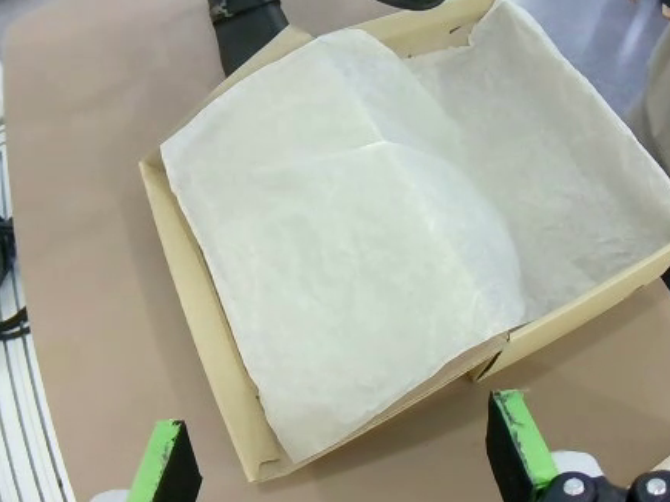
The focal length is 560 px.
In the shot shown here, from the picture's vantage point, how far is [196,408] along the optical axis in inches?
18.45

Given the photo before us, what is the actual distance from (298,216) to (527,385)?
229 millimetres

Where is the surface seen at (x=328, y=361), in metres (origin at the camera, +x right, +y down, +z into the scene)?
(-0.004, 0.073, 0.368)

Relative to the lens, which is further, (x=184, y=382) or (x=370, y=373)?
(x=184, y=382)

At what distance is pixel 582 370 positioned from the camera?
1.395 feet

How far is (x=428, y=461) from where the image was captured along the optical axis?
1.372 feet

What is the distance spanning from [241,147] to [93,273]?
0.241 metres

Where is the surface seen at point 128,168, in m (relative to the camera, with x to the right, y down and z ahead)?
(-0.232, -0.092, 0.600)

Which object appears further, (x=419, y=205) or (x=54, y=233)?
(x=54, y=233)

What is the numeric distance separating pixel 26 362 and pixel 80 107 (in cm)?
33.1

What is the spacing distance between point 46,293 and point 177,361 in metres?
0.178

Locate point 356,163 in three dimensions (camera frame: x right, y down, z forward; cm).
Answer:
(1.5, -6.0, 38.2)

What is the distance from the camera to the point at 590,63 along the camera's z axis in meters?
1.588

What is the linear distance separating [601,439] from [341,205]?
27.7cm

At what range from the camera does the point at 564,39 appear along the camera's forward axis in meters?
1.647

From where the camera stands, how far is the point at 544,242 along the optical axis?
0.450 metres

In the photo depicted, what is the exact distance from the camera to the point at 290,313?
0.388m

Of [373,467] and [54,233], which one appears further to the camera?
[54,233]

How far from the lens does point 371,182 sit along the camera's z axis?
1.231 feet

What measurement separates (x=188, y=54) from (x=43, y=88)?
226 millimetres

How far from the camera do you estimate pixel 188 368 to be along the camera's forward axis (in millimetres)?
487
